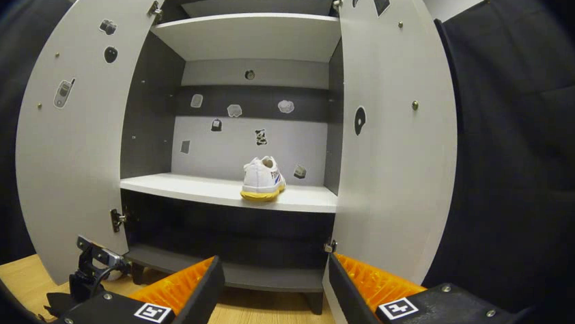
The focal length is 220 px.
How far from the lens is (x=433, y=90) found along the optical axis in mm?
138

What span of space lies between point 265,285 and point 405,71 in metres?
0.444

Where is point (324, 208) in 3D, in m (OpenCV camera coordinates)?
(0.072, 0.100, 0.405)

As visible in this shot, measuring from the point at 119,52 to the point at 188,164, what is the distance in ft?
1.460

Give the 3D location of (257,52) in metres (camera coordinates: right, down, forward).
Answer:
(-0.089, -0.382, 0.592)

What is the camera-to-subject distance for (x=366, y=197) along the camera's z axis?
0.274m

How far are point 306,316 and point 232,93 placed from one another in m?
0.734

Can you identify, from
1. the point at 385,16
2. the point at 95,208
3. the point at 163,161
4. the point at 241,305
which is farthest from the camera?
the point at 163,161

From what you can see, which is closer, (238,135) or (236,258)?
(236,258)

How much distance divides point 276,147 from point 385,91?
0.458 m

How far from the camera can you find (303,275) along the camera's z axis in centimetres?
41.1

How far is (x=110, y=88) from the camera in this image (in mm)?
323

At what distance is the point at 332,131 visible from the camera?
1.894 ft

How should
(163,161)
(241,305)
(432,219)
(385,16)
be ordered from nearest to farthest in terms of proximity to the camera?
(432,219) → (385,16) → (241,305) → (163,161)

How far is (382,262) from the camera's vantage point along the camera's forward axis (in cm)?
19.7

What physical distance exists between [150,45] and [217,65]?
25.7 centimetres

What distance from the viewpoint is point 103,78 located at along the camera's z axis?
0.290 metres

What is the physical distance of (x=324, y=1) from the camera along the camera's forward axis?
1.578 ft

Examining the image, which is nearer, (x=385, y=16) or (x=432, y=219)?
(x=432, y=219)

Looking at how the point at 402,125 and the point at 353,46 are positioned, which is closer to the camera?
the point at 402,125

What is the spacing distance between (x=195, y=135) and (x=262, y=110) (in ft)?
0.765

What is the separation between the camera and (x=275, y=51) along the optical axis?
1.921 feet

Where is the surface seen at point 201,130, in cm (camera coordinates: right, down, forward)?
(-27.1, -11.1, 65.1)
